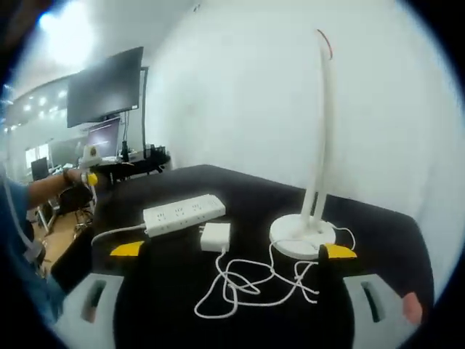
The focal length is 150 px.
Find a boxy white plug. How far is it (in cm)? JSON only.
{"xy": [215, 235], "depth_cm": 26.8}
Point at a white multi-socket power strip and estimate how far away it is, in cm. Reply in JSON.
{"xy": [176, 216], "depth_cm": 33.1}
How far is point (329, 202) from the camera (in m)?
0.437
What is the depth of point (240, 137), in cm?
78.0
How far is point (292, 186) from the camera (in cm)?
59.6
